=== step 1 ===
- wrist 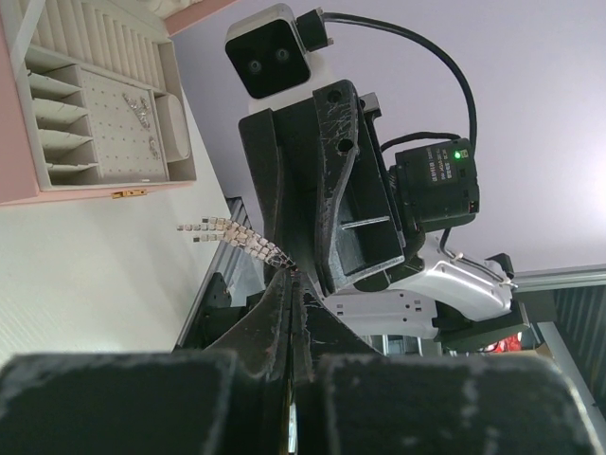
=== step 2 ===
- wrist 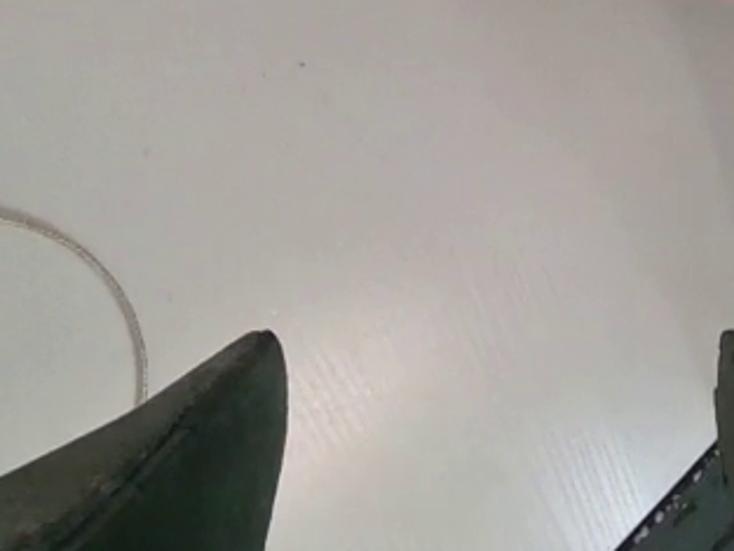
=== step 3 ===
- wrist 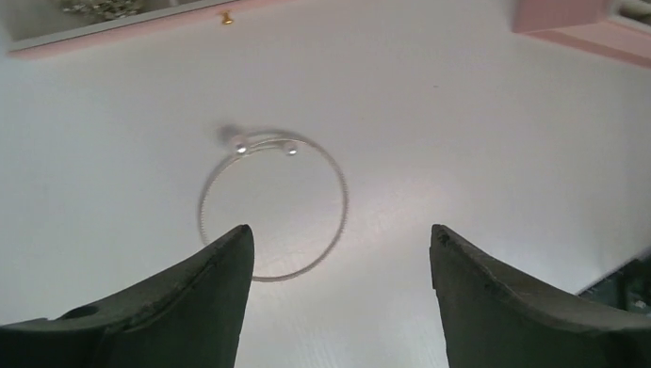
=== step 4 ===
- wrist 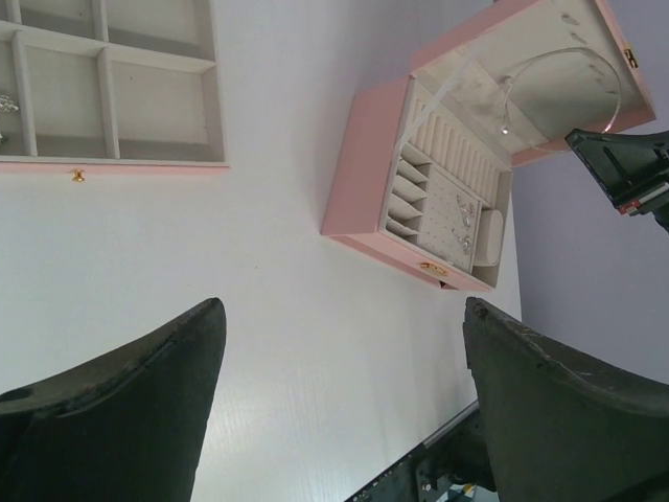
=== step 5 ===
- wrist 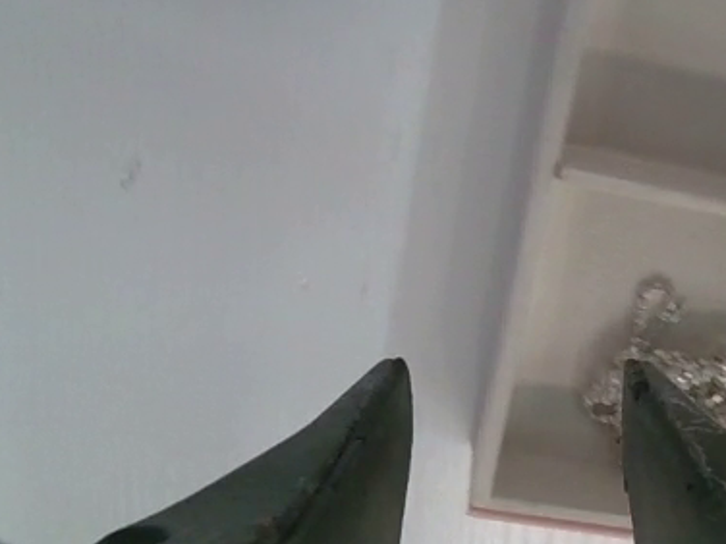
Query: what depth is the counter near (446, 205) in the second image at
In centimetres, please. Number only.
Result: 41.7
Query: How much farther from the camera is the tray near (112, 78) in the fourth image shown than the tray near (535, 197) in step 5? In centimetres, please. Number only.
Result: 15.7
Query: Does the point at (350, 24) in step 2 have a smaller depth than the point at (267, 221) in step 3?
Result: no
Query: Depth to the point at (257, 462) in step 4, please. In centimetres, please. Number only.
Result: 42.3
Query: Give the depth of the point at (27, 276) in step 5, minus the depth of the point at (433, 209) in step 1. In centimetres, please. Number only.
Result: -6.1
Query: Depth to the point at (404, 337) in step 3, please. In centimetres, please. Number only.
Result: 37.1
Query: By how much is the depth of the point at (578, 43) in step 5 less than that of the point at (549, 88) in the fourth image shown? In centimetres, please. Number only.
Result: 30.8
